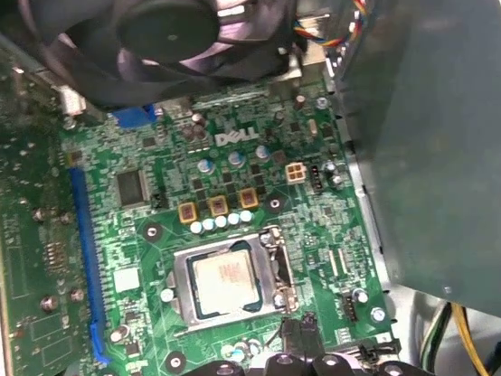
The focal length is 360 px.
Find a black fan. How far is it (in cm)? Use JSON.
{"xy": [135, 32], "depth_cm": 12.2}
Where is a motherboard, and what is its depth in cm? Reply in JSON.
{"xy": [167, 228], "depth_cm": 21.4}
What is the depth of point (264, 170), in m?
0.22
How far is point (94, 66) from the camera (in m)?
0.15
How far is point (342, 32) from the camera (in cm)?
18.7
